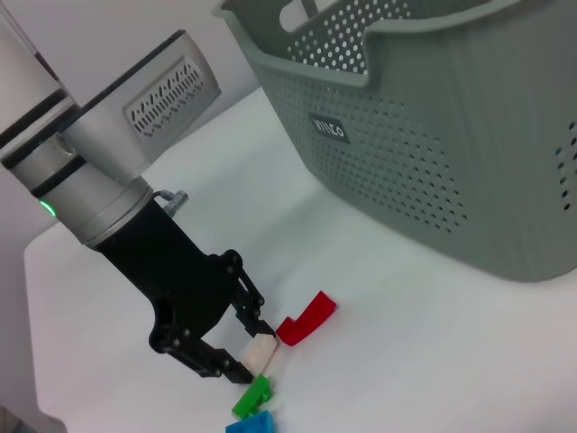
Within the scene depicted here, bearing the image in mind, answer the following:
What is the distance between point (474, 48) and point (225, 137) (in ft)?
1.85

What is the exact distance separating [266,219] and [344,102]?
0.727 ft

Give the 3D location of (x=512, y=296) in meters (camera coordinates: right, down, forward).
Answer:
(0.146, 0.051, 0.367)

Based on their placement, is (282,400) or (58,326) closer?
(282,400)

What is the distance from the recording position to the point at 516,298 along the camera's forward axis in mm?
365

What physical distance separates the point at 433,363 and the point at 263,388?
0.386 feet

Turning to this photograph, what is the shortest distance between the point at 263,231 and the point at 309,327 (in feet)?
0.54

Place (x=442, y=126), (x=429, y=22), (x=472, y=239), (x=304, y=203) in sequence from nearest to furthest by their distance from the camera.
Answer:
(x=429, y=22)
(x=442, y=126)
(x=472, y=239)
(x=304, y=203)

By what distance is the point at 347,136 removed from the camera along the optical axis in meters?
0.42

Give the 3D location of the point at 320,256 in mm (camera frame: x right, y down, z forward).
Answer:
(24, 34, 487)

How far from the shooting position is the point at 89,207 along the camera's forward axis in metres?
0.32

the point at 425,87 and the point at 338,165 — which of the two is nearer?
the point at 425,87

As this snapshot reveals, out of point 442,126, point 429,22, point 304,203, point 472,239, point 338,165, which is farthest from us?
point 304,203

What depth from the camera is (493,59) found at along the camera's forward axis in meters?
0.26

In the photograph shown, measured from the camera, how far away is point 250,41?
1.570ft

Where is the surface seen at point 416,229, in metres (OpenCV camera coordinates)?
(0.097, 0.008, 0.430)

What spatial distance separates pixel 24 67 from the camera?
30.4cm

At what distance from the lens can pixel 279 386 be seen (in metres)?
0.40

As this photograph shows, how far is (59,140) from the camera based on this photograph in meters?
0.31

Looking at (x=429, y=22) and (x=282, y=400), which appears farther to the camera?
(x=282, y=400)

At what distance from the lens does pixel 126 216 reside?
0.33 metres

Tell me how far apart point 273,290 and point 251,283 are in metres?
0.06

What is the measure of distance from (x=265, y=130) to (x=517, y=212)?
1.545 ft
